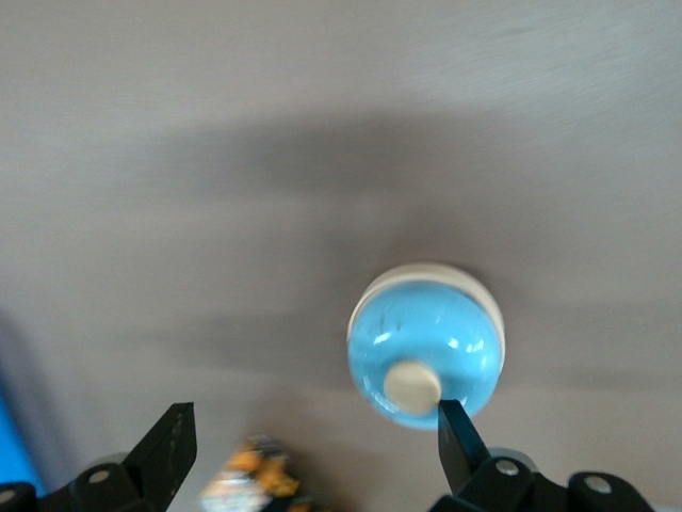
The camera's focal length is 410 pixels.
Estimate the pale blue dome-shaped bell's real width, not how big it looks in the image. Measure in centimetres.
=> About 5.8 cm, judging by the image.
